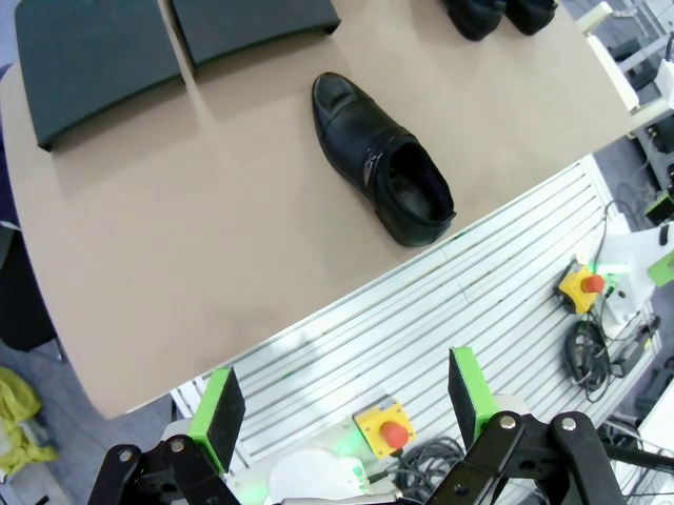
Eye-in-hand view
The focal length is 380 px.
Question: Nearer to camera: the point at (578, 43), or the point at (297, 219)?
Answer: The point at (297, 219), I think.

Question: The point at (134, 316) vs the point at (306, 420): is the first one nearer the camera?
Answer: Yes

Question: In this picture, how far from the camera is the point at (404, 240) in cm?
Answer: About 47.9 cm from the camera.

Question: What's the distance to the point at (324, 276) from the camera position in cm?
Answer: Roughly 48.8 cm from the viewpoint.

Question: Depth reading at the point at (96, 102) in cm?
Answer: Roughly 38.1 cm from the viewpoint.

Question: Q: distance between the point at (134, 316) and the point at (324, 276) in cm?
Answer: Somewhere around 25.1 cm.

